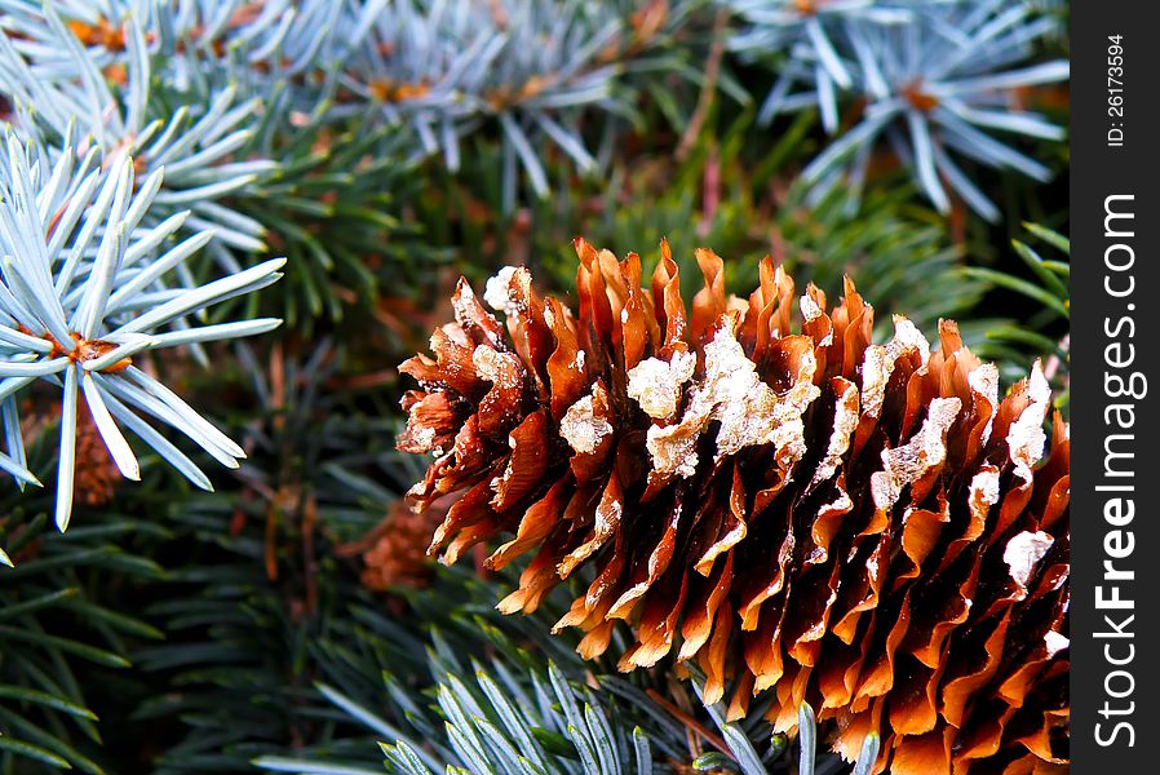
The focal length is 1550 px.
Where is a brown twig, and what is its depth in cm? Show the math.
Position in the image: (705, 89)
Edge pixels: (683, 160), (726, 13)
Size in pixels = sqrt((726 - 683)**2 + (160 - 13)**2) = 153 px
Physical size ~ 2.1 cm
Distance = focal length * physical size / size in pixels = 1550 * 2.1 / 153 = 21.3 cm
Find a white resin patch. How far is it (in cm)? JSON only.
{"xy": [660, 382], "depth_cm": 14.2}
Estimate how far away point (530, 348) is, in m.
0.146
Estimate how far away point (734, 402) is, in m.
0.142
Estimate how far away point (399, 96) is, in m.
0.198
